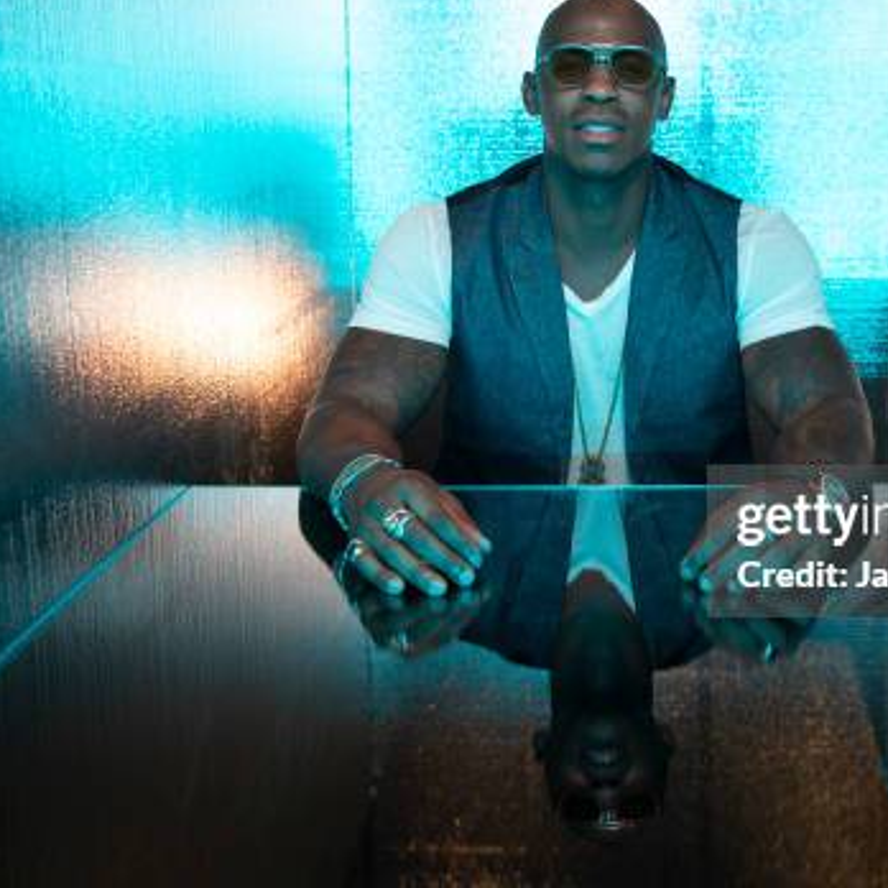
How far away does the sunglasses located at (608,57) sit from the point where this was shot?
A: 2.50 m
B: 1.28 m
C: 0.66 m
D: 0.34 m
A
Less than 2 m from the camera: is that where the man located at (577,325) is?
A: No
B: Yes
A
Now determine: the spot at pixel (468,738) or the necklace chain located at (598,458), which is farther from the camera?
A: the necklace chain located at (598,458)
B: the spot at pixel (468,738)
A
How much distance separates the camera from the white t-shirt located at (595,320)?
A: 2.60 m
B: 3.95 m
A
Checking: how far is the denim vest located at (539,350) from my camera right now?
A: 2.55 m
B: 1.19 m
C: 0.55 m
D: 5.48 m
A
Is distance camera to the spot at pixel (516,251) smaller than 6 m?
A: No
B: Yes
B
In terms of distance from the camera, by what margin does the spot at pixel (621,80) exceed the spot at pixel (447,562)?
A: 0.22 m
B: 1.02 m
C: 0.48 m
C
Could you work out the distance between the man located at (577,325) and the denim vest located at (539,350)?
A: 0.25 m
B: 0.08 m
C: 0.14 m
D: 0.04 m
B
